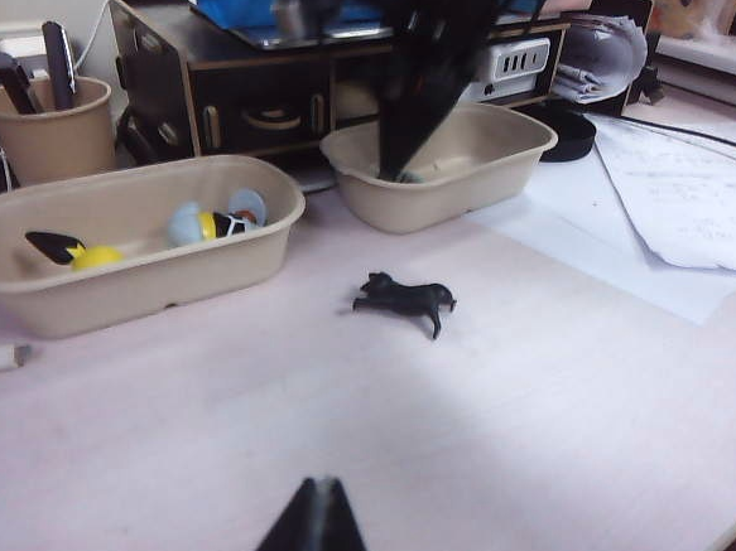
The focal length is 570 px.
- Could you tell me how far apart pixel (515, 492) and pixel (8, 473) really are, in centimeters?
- Just about 21.6 centimeters.
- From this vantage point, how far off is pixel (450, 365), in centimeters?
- I'd estimate 30.7 centimeters.
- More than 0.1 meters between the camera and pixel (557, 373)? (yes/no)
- Yes
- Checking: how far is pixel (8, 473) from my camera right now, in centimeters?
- About 24.9 centimeters from the camera.
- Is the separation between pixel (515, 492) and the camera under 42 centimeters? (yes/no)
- Yes
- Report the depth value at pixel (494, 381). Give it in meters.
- Roughly 0.298 meters from the viewpoint.
